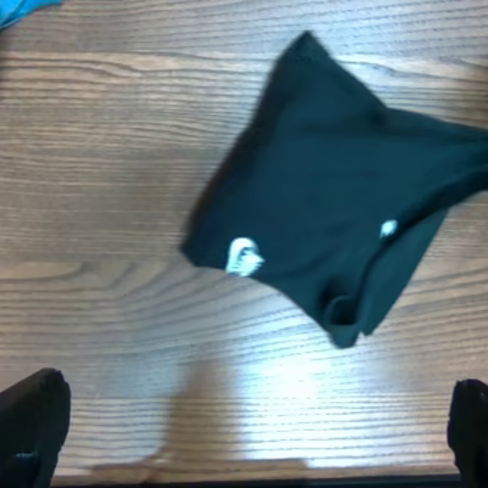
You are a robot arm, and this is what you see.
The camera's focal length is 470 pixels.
Forward distance along the gripper's pointing direction, fingertips to the black garment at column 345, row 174?
Answer: 277 mm
How much do the fingers need to go left or right to get in line with the black garment?
Answer: 64 mm to the right
